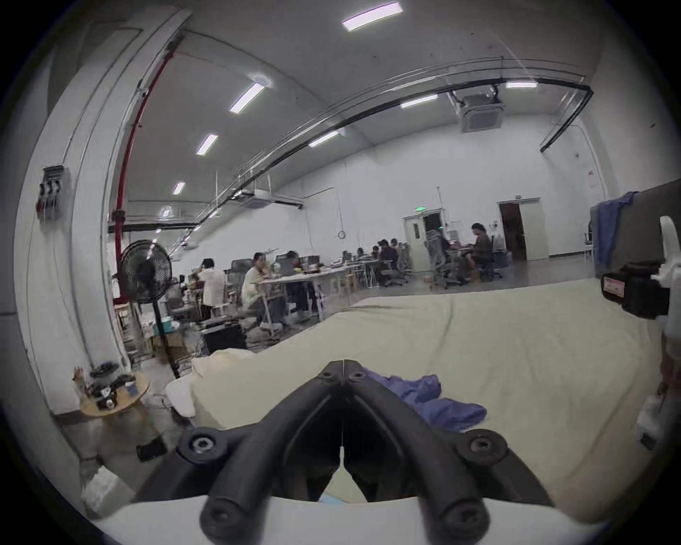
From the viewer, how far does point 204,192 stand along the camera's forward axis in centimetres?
767.6

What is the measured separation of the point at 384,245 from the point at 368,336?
4524 millimetres

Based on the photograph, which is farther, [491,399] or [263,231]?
[263,231]

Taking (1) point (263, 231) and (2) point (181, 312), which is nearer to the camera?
(2) point (181, 312)

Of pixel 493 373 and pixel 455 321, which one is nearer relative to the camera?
pixel 493 373

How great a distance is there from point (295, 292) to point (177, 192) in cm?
856.0

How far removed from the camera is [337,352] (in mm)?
753

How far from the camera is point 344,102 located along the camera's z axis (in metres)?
4.213

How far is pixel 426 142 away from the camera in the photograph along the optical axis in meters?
6.099

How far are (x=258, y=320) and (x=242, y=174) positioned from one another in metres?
6.903

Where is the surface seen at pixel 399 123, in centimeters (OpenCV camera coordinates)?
(203.8, -524.4, 562.5)

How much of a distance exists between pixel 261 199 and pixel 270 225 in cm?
395.0

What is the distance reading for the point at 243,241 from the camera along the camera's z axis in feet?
31.310

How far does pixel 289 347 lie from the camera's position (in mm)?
871

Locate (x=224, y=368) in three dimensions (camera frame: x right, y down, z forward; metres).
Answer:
(-0.504, 0.413, 0.719)

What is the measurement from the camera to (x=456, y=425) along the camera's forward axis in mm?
278

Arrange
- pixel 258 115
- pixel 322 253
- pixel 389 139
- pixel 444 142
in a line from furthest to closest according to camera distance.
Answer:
pixel 322 253
pixel 389 139
pixel 444 142
pixel 258 115

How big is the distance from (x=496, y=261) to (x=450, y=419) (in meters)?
6.315

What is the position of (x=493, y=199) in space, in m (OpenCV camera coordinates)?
(5.155, -2.481, 5.252)

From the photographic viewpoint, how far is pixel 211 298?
2773 mm

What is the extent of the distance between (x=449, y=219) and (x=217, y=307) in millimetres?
7069

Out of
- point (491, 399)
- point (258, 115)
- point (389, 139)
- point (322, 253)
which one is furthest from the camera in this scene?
point (322, 253)

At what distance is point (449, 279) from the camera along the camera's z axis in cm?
389.3
